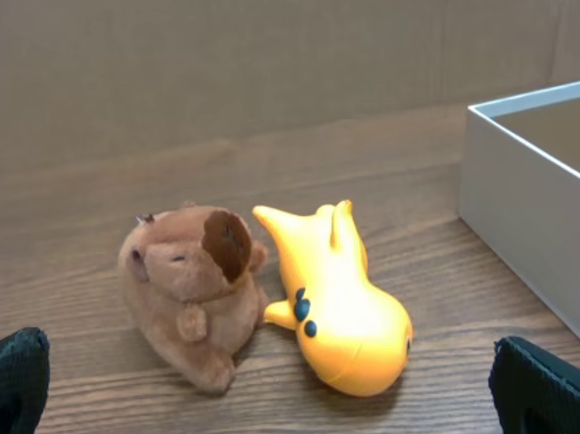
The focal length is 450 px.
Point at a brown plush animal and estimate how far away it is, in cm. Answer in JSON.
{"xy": [193, 287], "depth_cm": 24.7}
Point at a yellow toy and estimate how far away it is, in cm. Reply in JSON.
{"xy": [336, 305], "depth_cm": 24.3}
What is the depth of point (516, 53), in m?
0.57
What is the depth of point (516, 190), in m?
0.30
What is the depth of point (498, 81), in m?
0.59
